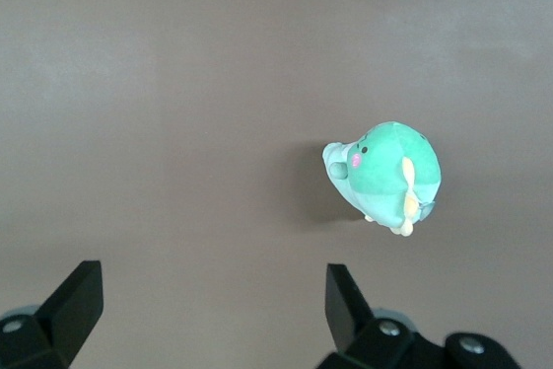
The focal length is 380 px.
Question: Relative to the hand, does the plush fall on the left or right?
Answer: Right

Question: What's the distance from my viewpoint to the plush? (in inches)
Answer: 16.8 in

